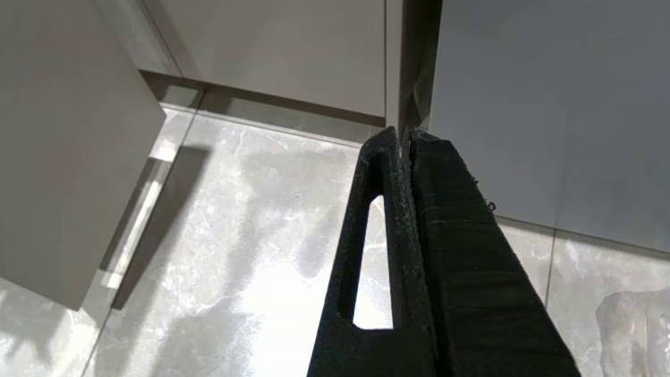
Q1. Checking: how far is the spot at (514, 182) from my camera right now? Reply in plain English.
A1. 27.5 in from the camera.

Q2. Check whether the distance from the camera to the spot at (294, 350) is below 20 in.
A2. Nope

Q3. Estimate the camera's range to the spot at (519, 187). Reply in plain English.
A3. That's 27.6 in.

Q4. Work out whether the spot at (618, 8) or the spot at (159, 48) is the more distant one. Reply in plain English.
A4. Looks like the spot at (159, 48).

